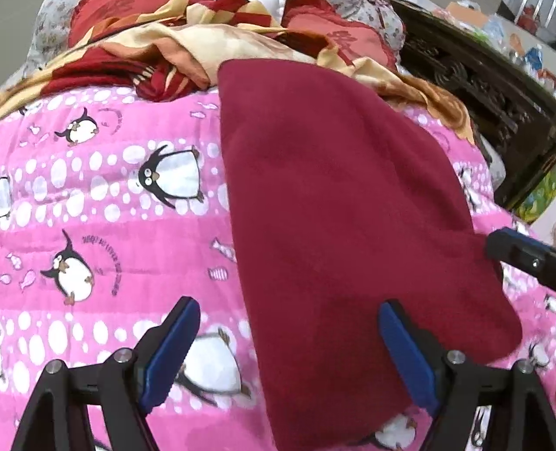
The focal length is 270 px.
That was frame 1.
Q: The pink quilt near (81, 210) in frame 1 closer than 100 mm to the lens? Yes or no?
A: No
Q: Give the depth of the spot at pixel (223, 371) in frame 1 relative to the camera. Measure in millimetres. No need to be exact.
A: Roughly 146 mm
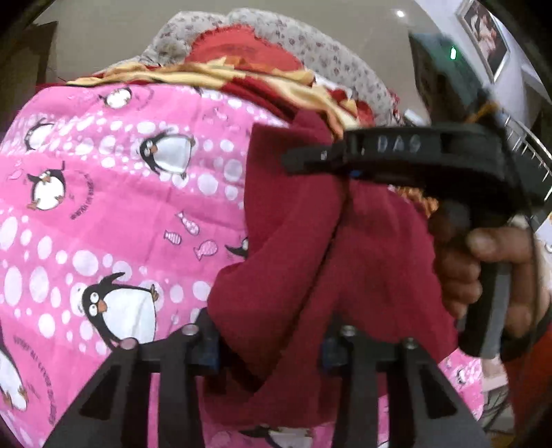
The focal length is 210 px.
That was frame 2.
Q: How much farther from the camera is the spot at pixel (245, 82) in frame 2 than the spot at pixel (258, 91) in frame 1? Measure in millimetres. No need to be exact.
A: 70 mm
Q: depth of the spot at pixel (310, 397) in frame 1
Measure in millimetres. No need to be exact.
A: Roughly 112 mm
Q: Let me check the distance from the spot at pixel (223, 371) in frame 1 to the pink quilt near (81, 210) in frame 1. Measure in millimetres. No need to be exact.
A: Roughly 162 mm
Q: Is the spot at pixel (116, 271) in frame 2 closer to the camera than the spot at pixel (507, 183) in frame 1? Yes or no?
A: Yes
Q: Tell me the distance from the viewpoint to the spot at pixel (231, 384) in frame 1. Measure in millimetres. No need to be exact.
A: Roughly 143 mm
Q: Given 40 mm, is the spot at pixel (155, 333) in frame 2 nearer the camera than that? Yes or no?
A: No
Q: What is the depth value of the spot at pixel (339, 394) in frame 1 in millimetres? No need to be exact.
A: Roughly 112 mm
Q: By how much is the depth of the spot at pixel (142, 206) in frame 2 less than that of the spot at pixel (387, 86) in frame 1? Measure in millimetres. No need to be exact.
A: 276 mm
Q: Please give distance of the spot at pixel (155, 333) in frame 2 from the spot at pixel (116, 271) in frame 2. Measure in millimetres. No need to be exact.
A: Roughly 46 mm
